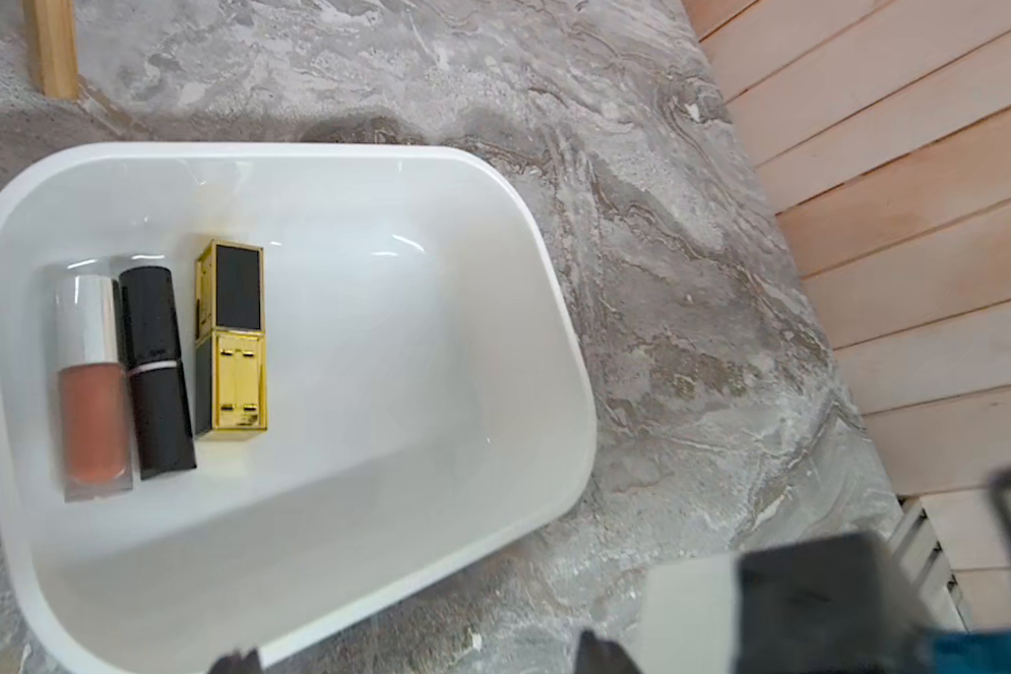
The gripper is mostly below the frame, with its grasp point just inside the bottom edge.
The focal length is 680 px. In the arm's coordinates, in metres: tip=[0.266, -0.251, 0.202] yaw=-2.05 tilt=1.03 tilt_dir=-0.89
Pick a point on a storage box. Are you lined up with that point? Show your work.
Storage box: at (390, 423)
Spot straight below the gripper: (118, 647)
Gap right in the image ≈ 0.108 m
Gap up in the image ≈ 0.088 m
Image right, in the arm's axes = (cos(yaw), sin(yaw)) = (cos(-2.05), sin(-2.05)) = (-0.461, -0.887)
Image up, in the arm's axes = (-sin(yaw), cos(yaw)) = (0.887, -0.461)
Move = gap right × image right + gap up × image up = 0.108 × (-0.461, -0.887) + 0.088 × (0.887, -0.461) = (0.028, -0.136) m
Goal = tip + move = (0.266, -0.251) + (0.028, -0.136) = (0.294, -0.387) m
Length of the move = √(0.028² + (-0.136)²) = 0.139 m
Lined up (within 0.02 m)? 0.139 ≥ 0.02, so no
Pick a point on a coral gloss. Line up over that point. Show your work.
Coral gloss: at (92, 392)
Spot straight below the gripper: (118, 647)
Gap right in the image ≈ -0.026 m
Gap up in the image ≈ 0.076 m
Image right, in the arm's axes = (cos(yaw), sin(yaw)) = (cos(-2.05), sin(-2.05)) = (-0.461, -0.887)
Image up, in the arm's axes = (-sin(yaw), cos(yaw)) = (0.887, -0.461)
Move = gap right × image right + gap up × image up = -0.026 × (-0.461, -0.887) + 0.076 × (0.887, -0.461) = (0.079, -0.012) m
Goal = tip + move = (0.266, -0.251) + (0.079, -0.012) = (0.345, -0.263) m
Length of the move = √(0.079² + (-0.012)²) = 0.080 m
Lined up to begin with (within 0.02 m)? 0.080 ≥ 0.02, so no
